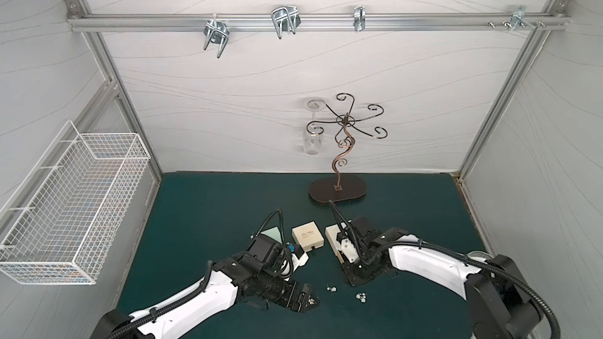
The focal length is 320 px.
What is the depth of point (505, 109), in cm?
102.9
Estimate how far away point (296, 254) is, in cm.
76.4
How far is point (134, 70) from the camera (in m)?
0.95
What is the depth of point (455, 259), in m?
0.55
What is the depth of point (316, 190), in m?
1.18
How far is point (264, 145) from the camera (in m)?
1.20
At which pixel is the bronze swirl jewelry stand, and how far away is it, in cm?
(347, 132), 98.8 cm
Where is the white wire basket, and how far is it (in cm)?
(101, 175), 79.0 cm
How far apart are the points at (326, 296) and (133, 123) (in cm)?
83.4
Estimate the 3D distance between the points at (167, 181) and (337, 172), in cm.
64.9
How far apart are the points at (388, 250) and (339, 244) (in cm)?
23.3
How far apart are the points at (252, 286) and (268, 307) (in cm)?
11.9
